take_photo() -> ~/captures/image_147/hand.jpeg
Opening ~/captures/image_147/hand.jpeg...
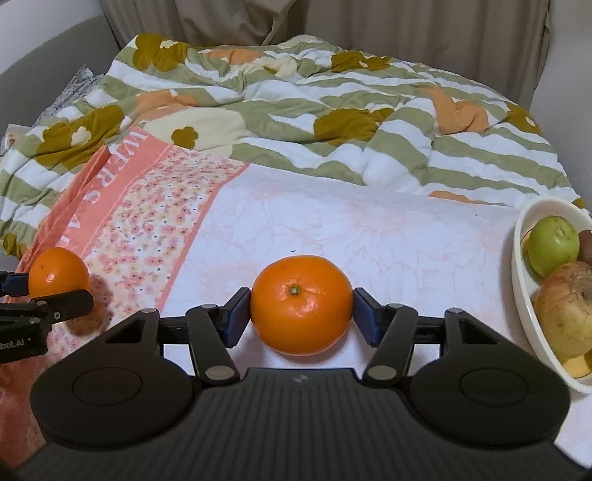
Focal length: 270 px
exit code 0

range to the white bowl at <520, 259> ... 15.7 centimetres
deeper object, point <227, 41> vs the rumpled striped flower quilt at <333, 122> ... Point <227, 41>
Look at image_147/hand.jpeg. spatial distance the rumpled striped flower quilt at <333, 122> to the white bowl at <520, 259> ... 52.2 centimetres
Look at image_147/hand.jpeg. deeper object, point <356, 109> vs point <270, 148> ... Point <356, 109>
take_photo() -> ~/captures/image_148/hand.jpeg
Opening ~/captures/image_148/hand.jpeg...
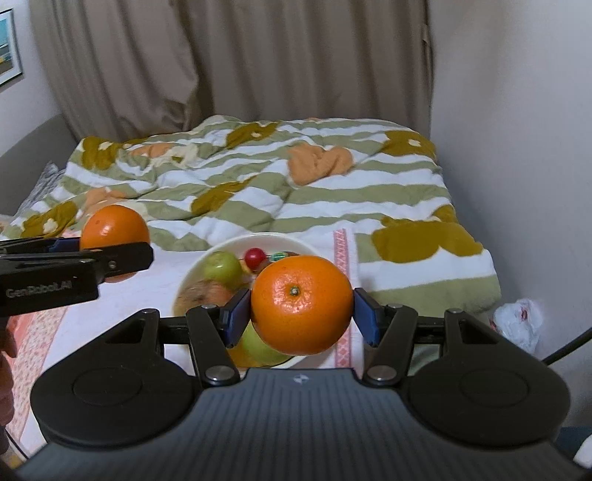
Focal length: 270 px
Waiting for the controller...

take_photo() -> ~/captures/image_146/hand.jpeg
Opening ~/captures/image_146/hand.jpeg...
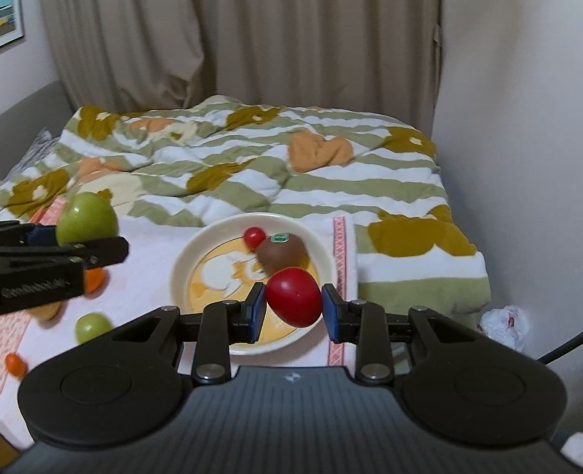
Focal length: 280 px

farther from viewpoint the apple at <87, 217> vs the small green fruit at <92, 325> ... The small green fruit
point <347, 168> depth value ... 84.0 centimetres
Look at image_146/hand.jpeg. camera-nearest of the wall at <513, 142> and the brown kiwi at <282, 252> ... The brown kiwi
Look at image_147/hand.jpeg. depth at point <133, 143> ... 30.2 centimetres
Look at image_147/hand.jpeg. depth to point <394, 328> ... 7.9 centimetres
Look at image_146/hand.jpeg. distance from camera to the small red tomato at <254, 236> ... 36.6 centimetres
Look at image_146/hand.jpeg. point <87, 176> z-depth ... 83.8 centimetres
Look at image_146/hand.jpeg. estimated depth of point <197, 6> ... 91.0 centimetres
